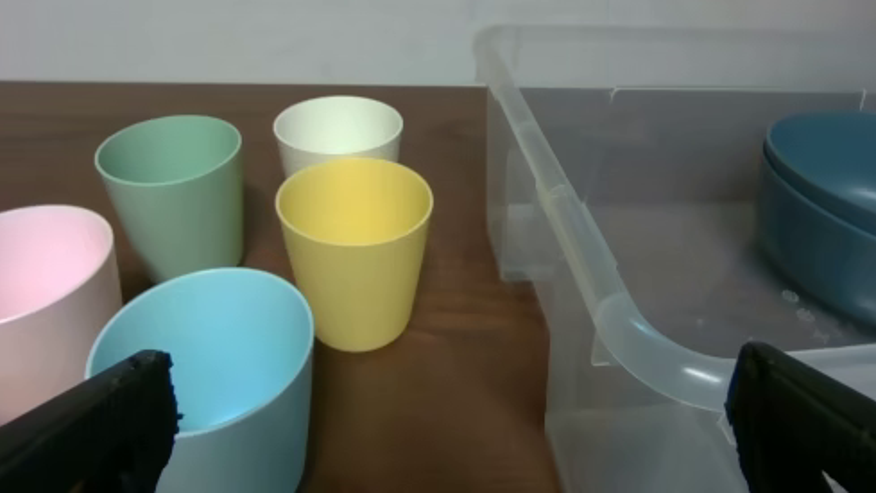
> As the wrist camera sees it, which direction, right or left, brings the gripper toward contact with the yellow cup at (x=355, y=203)?
Left.
> Seen from the wrist camera, should the robot steer its gripper left or right to retreat from the yellow cup?
Right.
